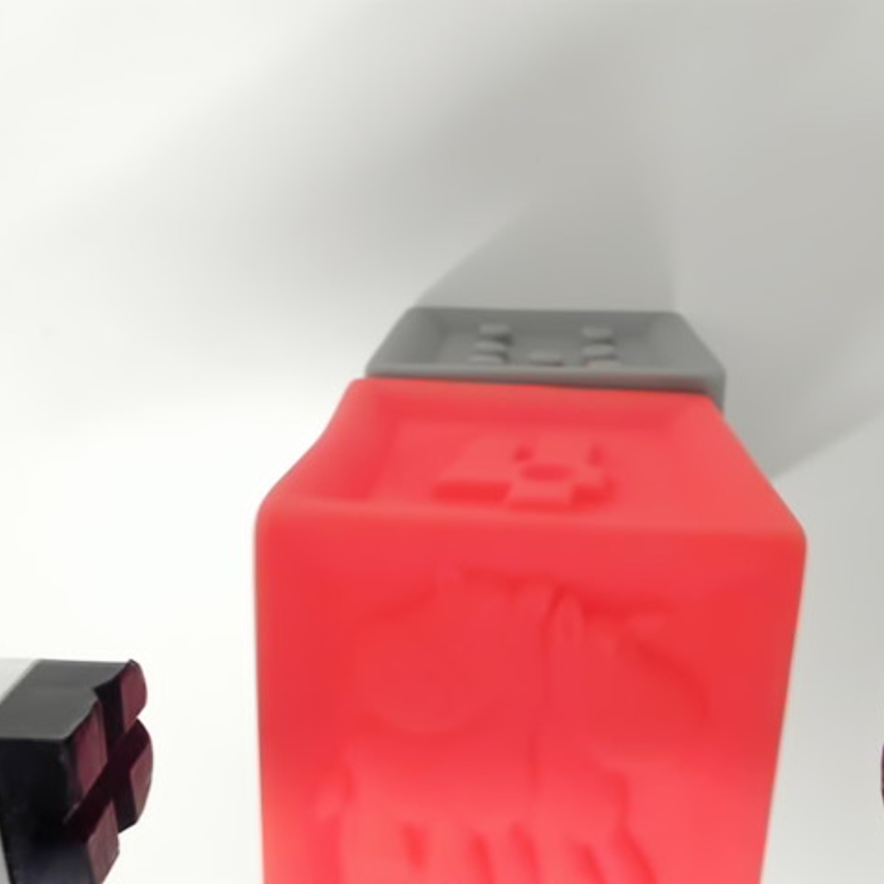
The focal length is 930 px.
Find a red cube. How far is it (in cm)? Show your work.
Location: (531, 588)
Endpoints: (258, 631), (792, 631)
Size in the image = 792 - 258 = 534 px
Physical size ~ 5.3 cm
Depth = focal length * physical size / size in the image = 930 * 5.3 / 534 = 9.2 cm
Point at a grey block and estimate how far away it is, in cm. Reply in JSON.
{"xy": [560, 348], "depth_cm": 17.6}
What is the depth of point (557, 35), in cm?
17.5
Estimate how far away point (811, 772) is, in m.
0.22
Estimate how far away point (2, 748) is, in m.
0.10
